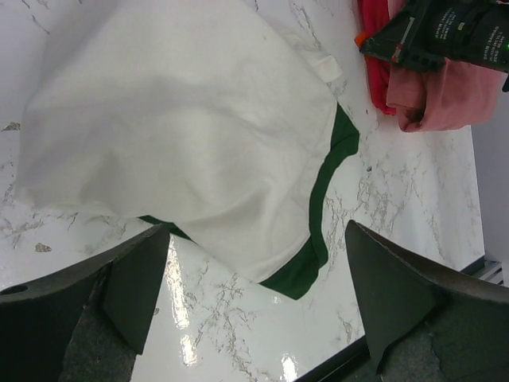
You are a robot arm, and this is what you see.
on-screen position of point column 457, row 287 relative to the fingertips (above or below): below
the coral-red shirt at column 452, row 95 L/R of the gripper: right
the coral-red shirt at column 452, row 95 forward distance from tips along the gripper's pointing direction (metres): 0.270
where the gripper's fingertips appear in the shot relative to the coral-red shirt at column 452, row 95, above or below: below
